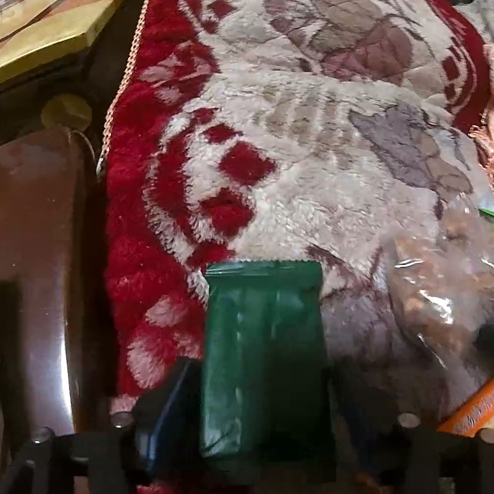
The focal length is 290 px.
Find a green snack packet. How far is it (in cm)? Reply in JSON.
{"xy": [263, 374], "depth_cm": 9.6}
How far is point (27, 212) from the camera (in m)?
0.12
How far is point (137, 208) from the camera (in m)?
0.14
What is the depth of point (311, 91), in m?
0.19
